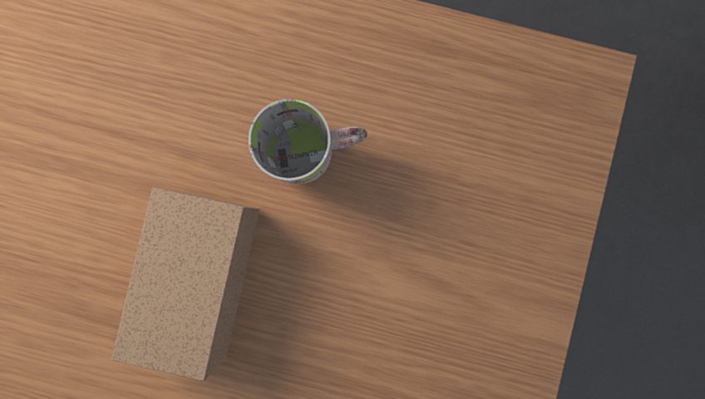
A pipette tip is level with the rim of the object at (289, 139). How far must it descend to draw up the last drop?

Approximately 99mm

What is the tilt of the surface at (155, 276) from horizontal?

Approximately 0 deg

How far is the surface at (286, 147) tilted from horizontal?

Approximately 0 deg

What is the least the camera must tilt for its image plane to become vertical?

Approximately 87 deg

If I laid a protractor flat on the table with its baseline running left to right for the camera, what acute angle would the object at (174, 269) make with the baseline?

Approximately 78 deg

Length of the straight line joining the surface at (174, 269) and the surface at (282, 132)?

Approximately 200mm

